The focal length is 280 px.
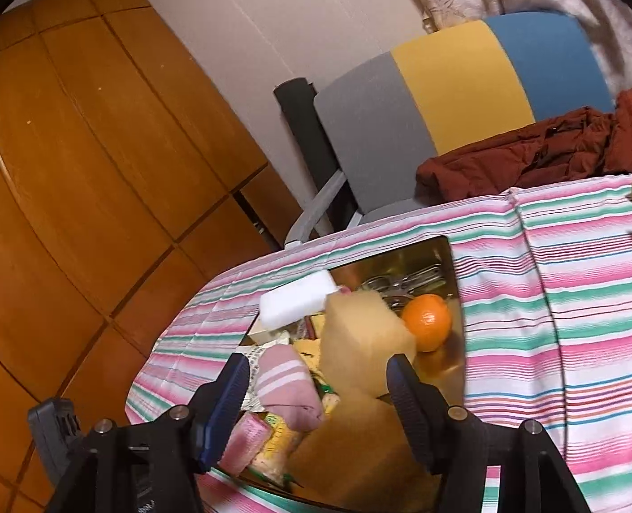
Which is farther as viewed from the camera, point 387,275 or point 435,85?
point 435,85

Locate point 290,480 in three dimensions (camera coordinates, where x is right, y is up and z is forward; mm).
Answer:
(-24, -199, 186)

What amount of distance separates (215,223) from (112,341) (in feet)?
2.100

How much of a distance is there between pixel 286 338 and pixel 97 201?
868 millimetres

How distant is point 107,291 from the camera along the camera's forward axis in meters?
0.694

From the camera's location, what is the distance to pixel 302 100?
1.063 metres

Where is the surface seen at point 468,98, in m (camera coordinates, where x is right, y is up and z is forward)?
(0.479, 0.518, 0.674)

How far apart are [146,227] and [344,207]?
2.681 ft

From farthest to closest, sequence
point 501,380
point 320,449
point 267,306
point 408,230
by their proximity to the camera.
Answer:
point 408,230, point 267,306, point 501,380, point 320,449

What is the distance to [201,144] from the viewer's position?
112.6 centimetres

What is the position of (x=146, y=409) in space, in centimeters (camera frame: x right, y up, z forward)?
(-36.5, -31.4, 43.6)

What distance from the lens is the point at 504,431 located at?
0.058m

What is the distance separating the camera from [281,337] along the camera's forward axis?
0.313 meters

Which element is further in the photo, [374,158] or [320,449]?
[374,158]

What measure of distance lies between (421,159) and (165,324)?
3.450 feet

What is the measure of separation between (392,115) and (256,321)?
0.835m

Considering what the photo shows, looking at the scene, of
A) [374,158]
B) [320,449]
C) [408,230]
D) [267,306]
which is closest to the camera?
[320,449]

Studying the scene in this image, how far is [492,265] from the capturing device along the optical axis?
274 mm

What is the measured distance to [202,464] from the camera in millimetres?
56

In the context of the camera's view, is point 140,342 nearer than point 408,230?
No

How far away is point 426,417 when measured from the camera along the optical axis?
0.068m

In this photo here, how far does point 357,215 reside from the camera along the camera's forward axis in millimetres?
1159

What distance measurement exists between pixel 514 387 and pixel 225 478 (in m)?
0.310
